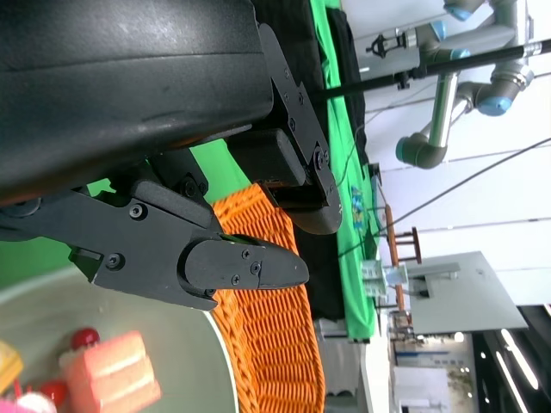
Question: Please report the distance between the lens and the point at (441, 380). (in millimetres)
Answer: 5298

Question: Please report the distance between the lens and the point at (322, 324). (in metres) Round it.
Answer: 0.97

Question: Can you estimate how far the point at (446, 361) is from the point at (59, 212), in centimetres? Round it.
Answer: 639

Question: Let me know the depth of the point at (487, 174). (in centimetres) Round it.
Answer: 183

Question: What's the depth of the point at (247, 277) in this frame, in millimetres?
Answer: 108

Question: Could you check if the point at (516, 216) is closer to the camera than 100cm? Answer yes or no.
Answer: no

